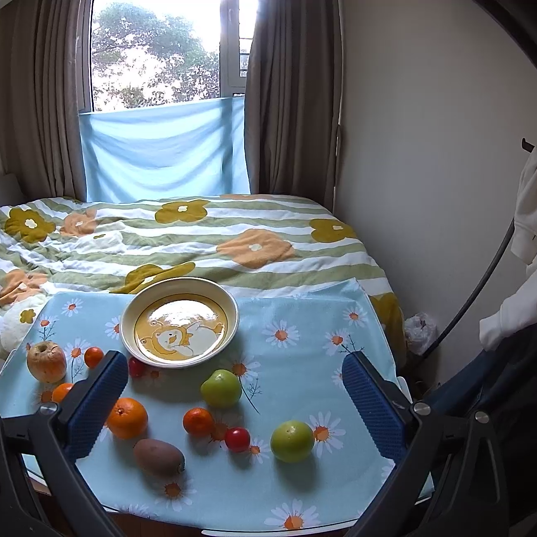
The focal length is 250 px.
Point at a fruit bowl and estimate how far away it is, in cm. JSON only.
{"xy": [181, 321], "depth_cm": 43.2}
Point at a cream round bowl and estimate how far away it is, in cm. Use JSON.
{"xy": [176, 286], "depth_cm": 48.1}
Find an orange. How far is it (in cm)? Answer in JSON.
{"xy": [128, 416], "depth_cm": 26.0}
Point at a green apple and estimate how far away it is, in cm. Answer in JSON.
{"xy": [291, 443], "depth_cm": 23.4}
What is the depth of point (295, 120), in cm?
123.2
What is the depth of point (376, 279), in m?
0.75
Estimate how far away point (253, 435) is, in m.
0.28
